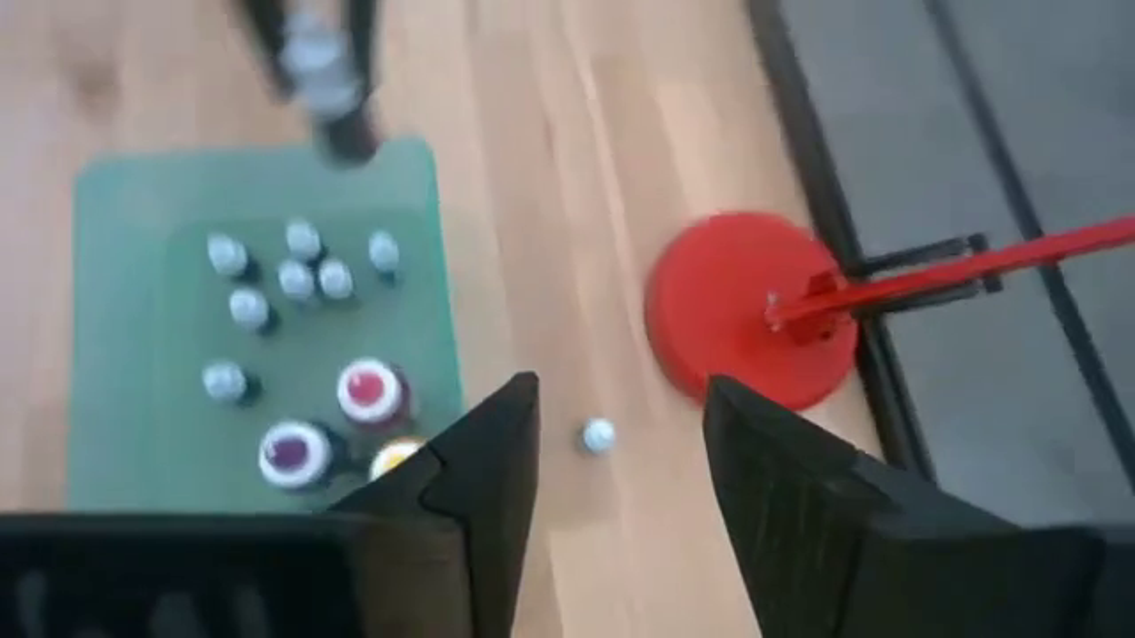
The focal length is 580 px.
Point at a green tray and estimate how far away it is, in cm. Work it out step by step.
Location: (160, 445)
Edges: (74, 341), (451, 319)
Apparent span = sqrt((451 - 74)^2 + (341 - 319)^2) = 378 px
Real span: about 22.1 cm
Distance from the camera = focal length * real span / apparent span = 580 * 22.1 / 378 = 33.9 cm
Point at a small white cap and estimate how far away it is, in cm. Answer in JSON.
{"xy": [337, 282], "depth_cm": 33.6}
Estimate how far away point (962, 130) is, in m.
1.278
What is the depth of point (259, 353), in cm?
35.7
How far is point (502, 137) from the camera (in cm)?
42.5
